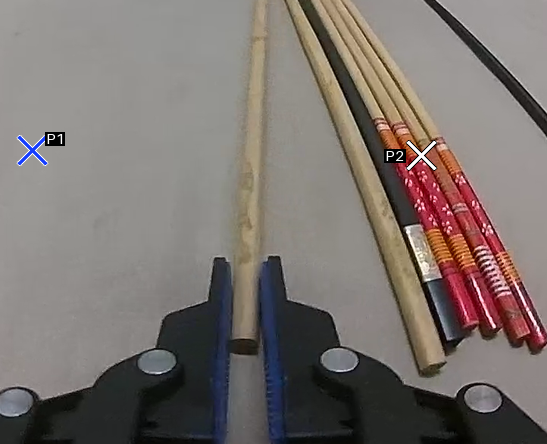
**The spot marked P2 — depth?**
I'd say 16.6 centimeters.

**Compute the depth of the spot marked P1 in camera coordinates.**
The spot marked P1 sits about 15.4 centimeters away.

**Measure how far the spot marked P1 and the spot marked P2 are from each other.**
Estimated: 14.5 centimeters.

